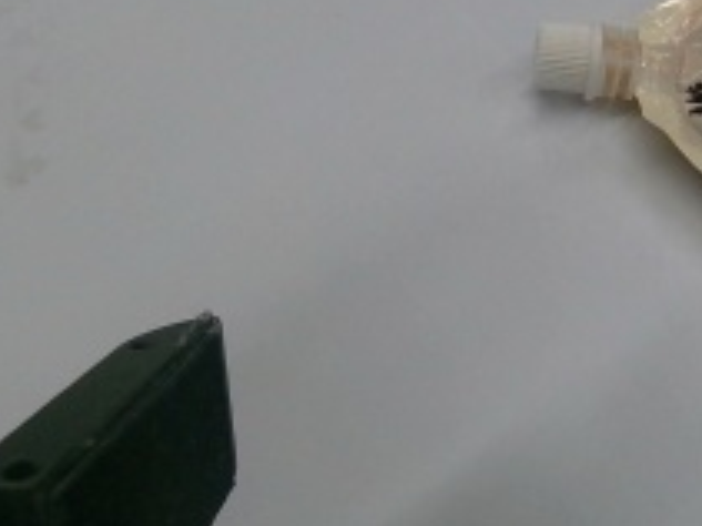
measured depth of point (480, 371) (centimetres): 15.4
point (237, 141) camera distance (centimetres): 21.7
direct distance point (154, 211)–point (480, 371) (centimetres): 10.3
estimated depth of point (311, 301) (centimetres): 17.6
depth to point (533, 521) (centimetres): 13.1
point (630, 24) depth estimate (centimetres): 21.1
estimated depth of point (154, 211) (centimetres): 20.6
